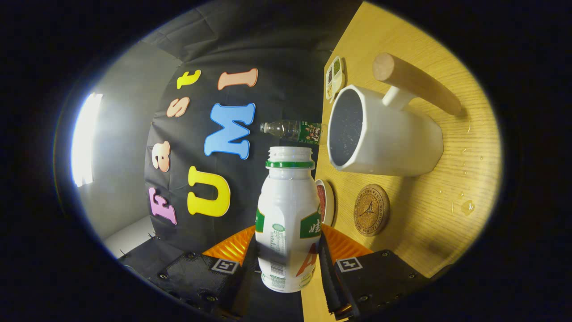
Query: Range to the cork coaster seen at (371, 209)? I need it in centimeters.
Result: 16.5 centimeters
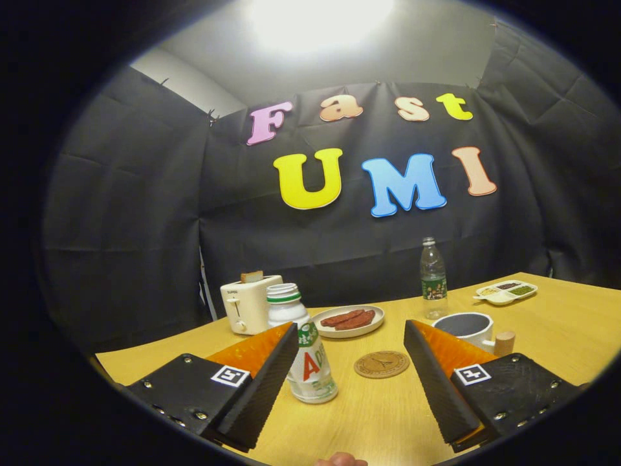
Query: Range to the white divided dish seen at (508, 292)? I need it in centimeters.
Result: 33.2 centimeters
